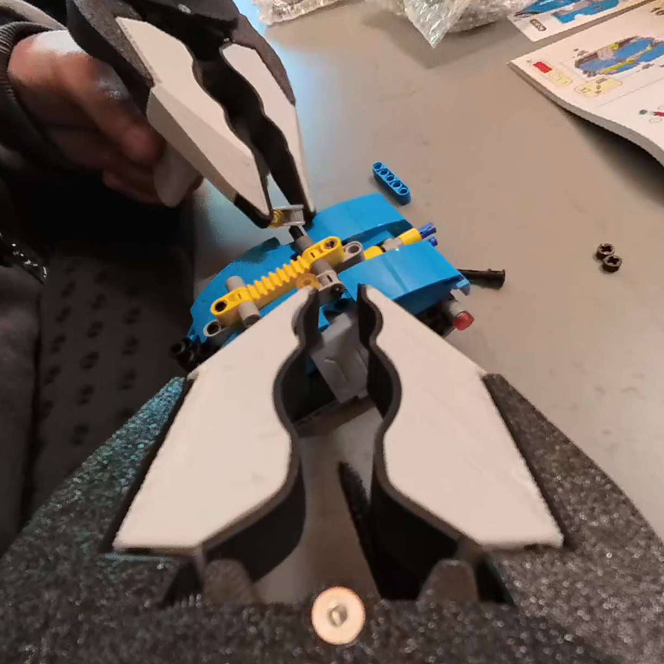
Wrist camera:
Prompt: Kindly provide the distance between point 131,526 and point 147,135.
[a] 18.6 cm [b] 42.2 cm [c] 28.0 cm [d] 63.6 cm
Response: [a]

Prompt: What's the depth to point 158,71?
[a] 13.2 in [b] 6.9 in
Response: [b]

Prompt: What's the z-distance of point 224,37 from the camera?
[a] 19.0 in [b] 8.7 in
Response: [b]

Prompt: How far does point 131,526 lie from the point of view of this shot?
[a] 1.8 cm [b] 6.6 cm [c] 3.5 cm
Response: [b]

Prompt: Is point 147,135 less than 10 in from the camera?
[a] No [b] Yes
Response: [b]

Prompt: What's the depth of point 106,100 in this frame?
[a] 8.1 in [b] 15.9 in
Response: [a]

